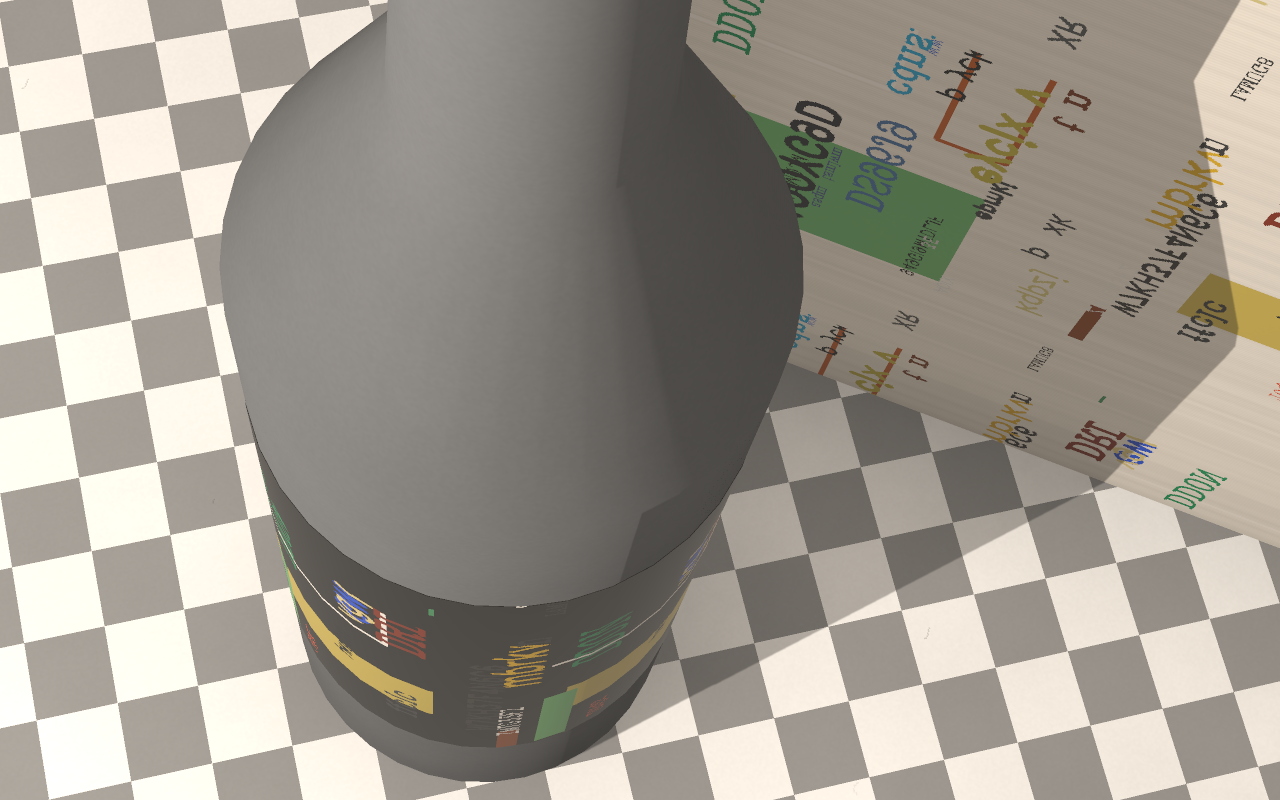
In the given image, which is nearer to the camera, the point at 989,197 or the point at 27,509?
the point at 989,197

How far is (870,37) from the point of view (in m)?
0.353

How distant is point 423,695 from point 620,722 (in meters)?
0.090

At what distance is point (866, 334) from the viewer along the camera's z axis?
458 mm

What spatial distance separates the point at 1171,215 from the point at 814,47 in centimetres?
6.6

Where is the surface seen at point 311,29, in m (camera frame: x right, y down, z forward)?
(-0.075, -0.084, 0.503)

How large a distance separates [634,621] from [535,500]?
0.081m

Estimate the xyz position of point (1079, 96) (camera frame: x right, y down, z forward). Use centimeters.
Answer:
(6.9, -4.7, 34.7)

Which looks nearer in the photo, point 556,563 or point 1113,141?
point 556,563

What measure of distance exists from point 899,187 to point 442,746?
0.135 meters

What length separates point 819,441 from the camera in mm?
482

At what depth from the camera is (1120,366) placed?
0.429 metres

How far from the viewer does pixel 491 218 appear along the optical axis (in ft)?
0.777

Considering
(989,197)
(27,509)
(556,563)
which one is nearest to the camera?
(556,563)

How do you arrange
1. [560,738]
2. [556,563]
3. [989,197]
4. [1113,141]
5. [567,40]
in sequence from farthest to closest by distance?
[560,738]
[989,197]
[1113,141]
[556,563]
[567,40]

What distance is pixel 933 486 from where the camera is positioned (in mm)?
481

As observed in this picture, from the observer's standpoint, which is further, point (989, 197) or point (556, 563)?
point (989, 197)

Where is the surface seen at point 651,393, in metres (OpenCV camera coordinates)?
(0.001, -0.001, 0.264)

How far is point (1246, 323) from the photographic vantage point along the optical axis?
15.55 inches

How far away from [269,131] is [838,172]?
143 millimetres

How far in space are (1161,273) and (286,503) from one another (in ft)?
0.537

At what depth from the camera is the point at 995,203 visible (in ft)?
1.273

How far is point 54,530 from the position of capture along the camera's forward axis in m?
0.460
